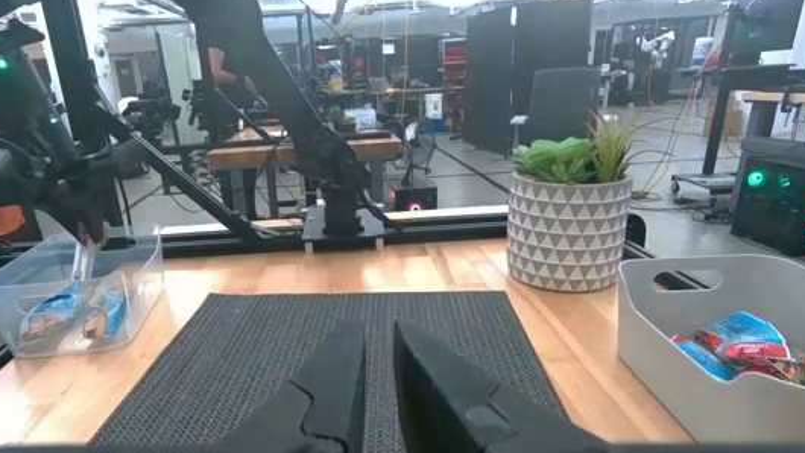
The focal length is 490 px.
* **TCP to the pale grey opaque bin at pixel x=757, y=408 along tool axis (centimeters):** 13
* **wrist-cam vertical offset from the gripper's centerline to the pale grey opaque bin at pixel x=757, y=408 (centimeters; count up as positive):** -12
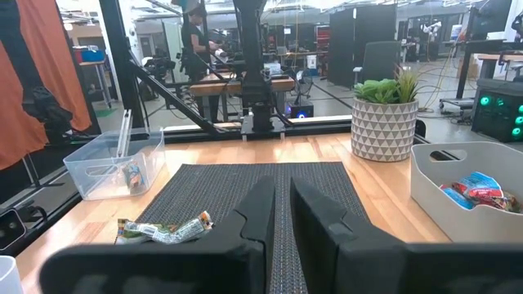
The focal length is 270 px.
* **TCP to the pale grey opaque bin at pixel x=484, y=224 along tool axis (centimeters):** 13
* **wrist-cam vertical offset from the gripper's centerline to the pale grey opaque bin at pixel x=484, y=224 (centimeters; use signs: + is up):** -12
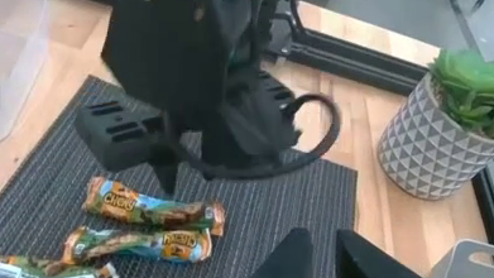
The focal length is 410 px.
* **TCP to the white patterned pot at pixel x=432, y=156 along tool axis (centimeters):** 38
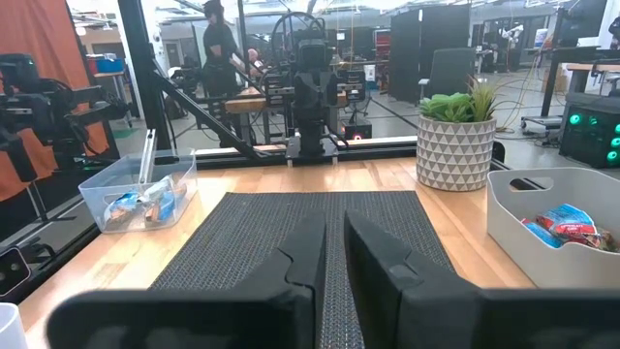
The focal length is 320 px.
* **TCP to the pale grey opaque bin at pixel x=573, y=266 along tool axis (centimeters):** 13
